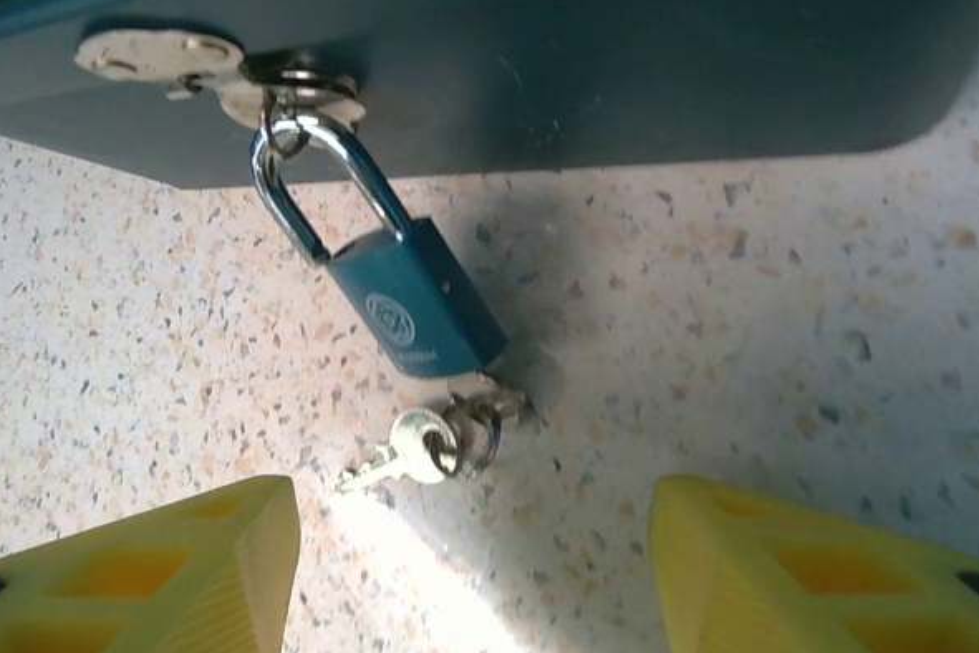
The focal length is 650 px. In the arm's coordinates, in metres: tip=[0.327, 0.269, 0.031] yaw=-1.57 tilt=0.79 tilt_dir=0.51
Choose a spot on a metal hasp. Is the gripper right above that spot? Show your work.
Metal hasp: at (163, 53)
Going straight down, the gripper lands at: (527, 490)
Offset right in the image ≈ -0.015 m
Offset up in the image ≈ 0.053 m
Image right, in the arm's axes = (cos(yaw), sin(yaw)) = (cos(-1.57), sin(-1.57)) = (0.001, -1.000)
Image up, in the arm's axes = (-sin(yaw), cos(yaw)) = (1.000, 0.001)
Move = offset right * image right + offset up * image up = -0.015 * (0.001, -1.000) + 0.053 * (1.000, 0.001) = (0.053, 0.015) m
Goal = tip + move = (0.327, 0.269) + (0.053, 0.015) = (0.380, 0.284) m
Distance to move = sqrt(0.053^2 + 0.015^2) = 0.055 m
Lined up (within 0.02 m)? 0.055 >= 0.02, so no
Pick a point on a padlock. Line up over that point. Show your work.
Padlock: at (419, 310)
Going straight down, the gripper lands at: (527, 490)
Offset right in the image ≈ -0.005 m
Offset up in the image ≈ 0.029 m
Image right, in the arm's axes = (cos(yaw), sin(yaw)) = (cos(-1.57), sin(-1.57)) = (0.001, -1.000)
Image up, in the arm's axes = (-sin(yaw), cos(yaw)) = (1.000, 0.001)
Move = offset right * image right + offset up * image up = -0.005 * (0.001, -1.000) + 0.029 * (1.000, 0.001) = (0.029, 0.005) m
Goal = tip + move = (0.327, 0.269) + (0.029, 0.005) = (0.356, 0.274) m
Distance to move = sqrt(0.029^2 + 0.005^2) = 0.029 m
Lined up already (within 0.02 m)? 0.029 >= 0.02, so no
